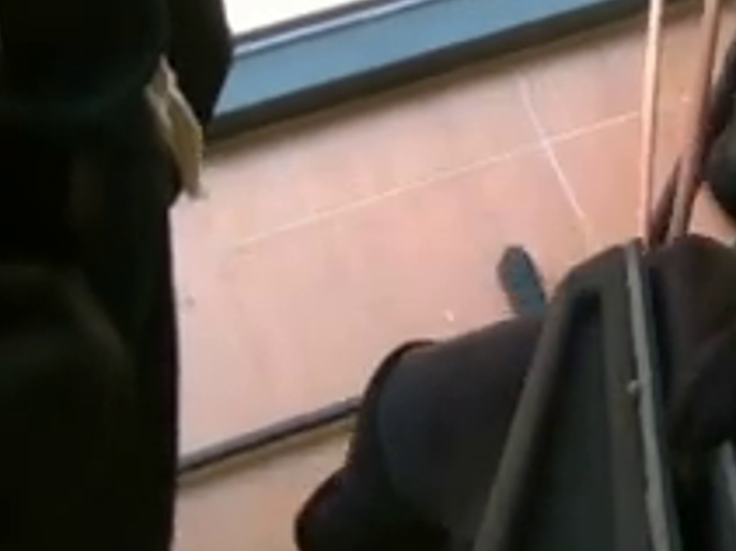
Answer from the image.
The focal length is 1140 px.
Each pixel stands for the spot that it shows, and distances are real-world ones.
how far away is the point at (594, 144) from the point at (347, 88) 31 centimeters
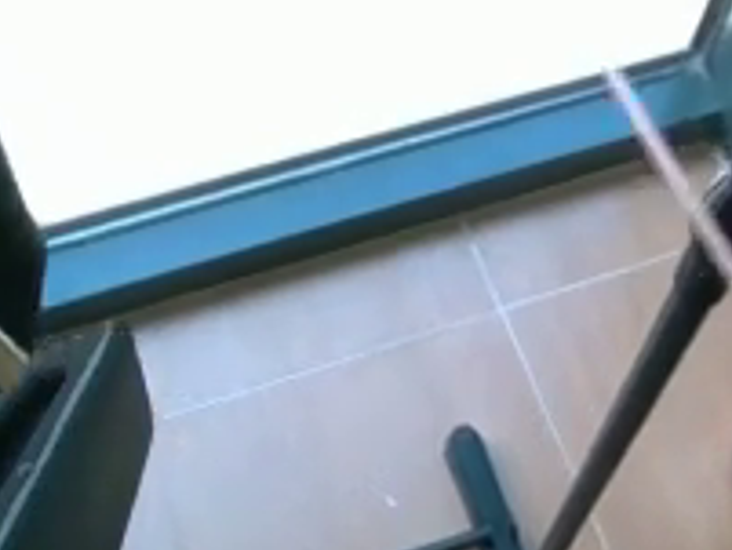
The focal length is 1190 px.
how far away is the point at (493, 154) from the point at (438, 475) 40 centimeters
